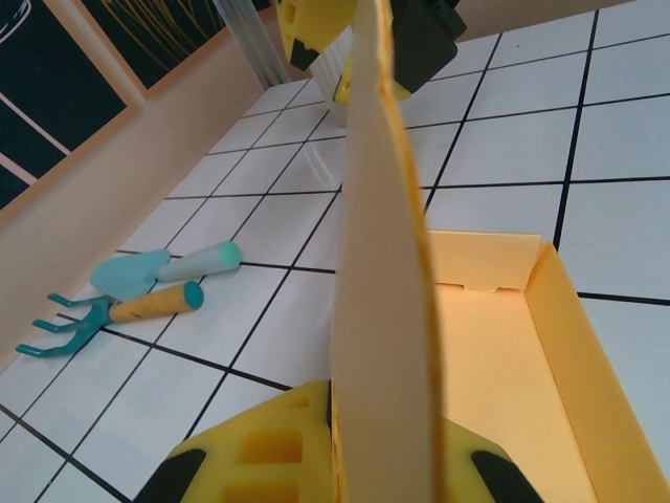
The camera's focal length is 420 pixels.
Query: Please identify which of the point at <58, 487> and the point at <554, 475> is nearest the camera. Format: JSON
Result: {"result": "point at <554, 475>"}
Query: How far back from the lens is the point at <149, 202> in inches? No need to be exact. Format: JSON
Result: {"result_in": 23}
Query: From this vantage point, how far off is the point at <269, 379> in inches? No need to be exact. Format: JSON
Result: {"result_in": 11}
